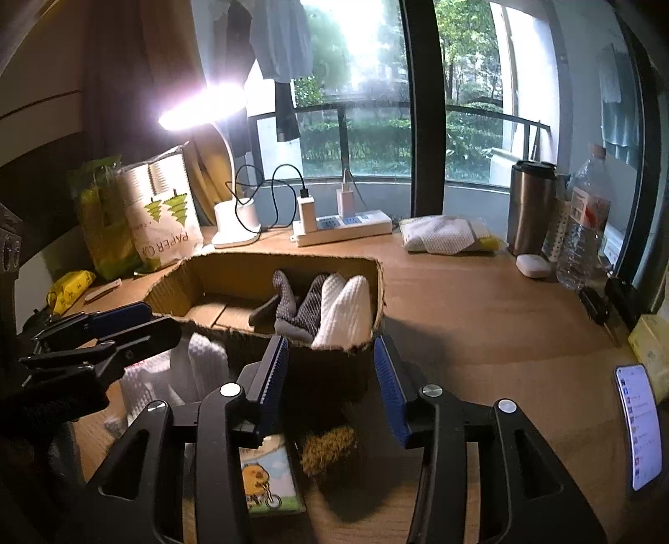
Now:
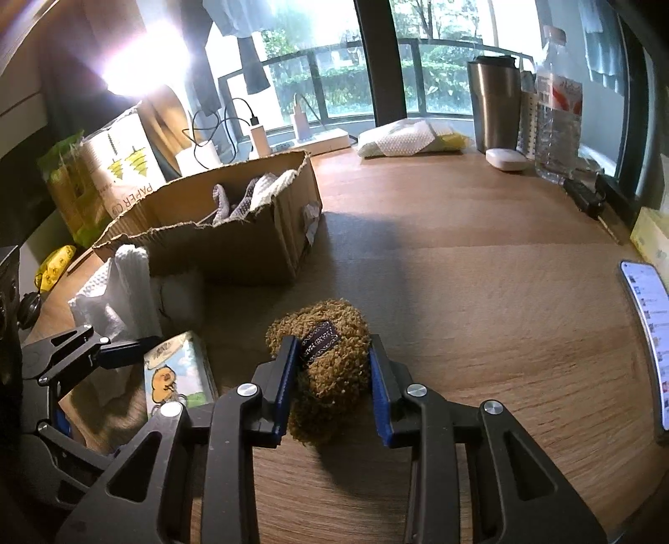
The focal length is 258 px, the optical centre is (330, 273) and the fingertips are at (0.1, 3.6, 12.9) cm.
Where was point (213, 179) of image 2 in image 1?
[273, 263]
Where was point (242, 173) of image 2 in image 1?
[307, 265]
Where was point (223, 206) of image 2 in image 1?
[289, 300]
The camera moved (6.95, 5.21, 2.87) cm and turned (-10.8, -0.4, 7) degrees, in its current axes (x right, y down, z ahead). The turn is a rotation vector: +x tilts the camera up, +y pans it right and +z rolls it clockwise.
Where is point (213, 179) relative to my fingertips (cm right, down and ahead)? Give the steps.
Same point in image 1: (273, 263)
Lens distortion: too large to triangulate
Depth by eye ≈ 27.0 cm
Right of the camera ≈ -14.0 cm
Down from the camera ≈ -11.1 cm
From the fingertips = (right, down, depth) − fingertips = (-14.0, -11.1, 27.0) − (0.1, 3.6, 12.9) = (-14.1, -14.7, 14.1) cm
Would the fingertips close on that exact spot? no
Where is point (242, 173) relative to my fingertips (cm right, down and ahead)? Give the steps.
Same point in image 1: (307, 265)
Lens distortion: too large to triangulate
Depth by eye ≈ 26.0 cm
Right of the camera ≈ -9.8 cm
Down from the camera ≈ -11.2 cm
From the fingertips = (right, down, depth) − fingertips = (-9.8, -11.2, 26.0) − (0.1, 3.6, 12.9) = (-9.9, -14.8, 13.1) cm
Would the fingertips close on that exact spot? no
